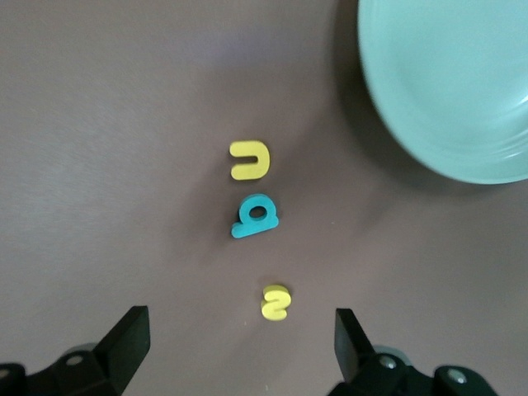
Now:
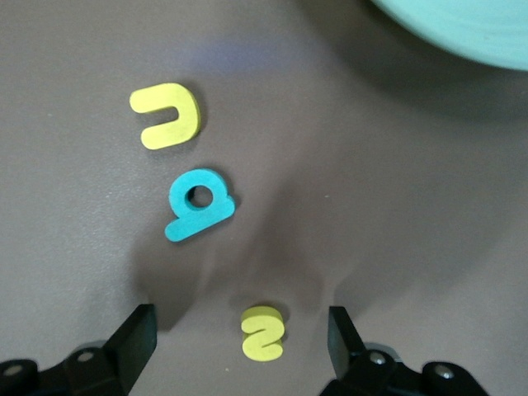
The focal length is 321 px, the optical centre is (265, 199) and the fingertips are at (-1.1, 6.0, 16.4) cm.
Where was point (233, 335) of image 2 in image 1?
[255, 301]
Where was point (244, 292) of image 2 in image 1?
[269, 274]
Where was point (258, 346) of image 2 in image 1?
[272, 310]
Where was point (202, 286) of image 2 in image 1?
[243, 266]
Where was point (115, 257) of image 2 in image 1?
[194, 239]
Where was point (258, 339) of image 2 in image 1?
[273, 306]
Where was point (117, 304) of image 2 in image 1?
[186, 269]
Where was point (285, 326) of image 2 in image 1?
[292, 299]
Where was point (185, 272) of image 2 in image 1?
[235, 256]
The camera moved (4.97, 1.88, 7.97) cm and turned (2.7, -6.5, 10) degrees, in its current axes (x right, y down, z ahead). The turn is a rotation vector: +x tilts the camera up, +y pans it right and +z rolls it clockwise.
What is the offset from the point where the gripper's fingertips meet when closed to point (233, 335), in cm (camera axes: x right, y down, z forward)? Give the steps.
In image 1: (255, 301)
Lens distortion: small
Corrected for the turn = (255, 301) rotated by (-2.7, 6.5, -10) degrees = (311, 316)
Disparity in x = 311 - 233 = 78 px
Pixels from centre = 311 - 265 = 46 px
Depth = (focal length · move right - pixels from centre · move ahead) / disparity = (321 · 4.97 - 46 · 7.97) / 78 = (1595.37 - 366.62) / 78 = 1228.75 / 78 = 15.8 cm
Right of the camera = (x - centre x) · depth / focal length = (233 - 265) · 15.8 / 321 = -1.6 cm
Down from the camera = (y - centre y) · depth / focal length = (335 - 199) · 15.8 / 321 = 6.7 cm
Offset = (right, down, depth) - fingertips = (-1.6, 6.7, 15.8) - (-1.1, 6.0, 16.4) = (-0.5, 0.7, -0.6) cm
Between the fingers? yes
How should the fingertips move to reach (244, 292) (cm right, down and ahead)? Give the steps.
In image 1: (269, 274)
Lens distortion: small
Corrected for the turn = (269, 274) rotated by (-2.7, 6.5, -10) degrees = (320, 286)
Disparity in x = 320 - 244 = 76 px
Pixels from centre = 320 - 265 = 55 px
Depth = (focal length · move right - pixels from centre · move ahead) / disparity = (321 · 4.97 - 55 · 7.97) / 76 = (1595.37 - 438.35) / 76 = 1157.02 / 76 = 15.2 cm
Right of the camera = (x - centre x) · depth / focal length = (244 - 265) · 15.2 / 321 = -1.0 cm
Down from the camera = (y - centre y) · depth / focal length = (292 - 199) · 15.2 / 321 = 4.4 cm
Offset = (right, down, depth) - fingertips = (-1.0, 4.4, 15.2) - (-1.1, 6.0, 16.4) = (0.1, -1.6, -1.2) cm
Between the fingers? maybe
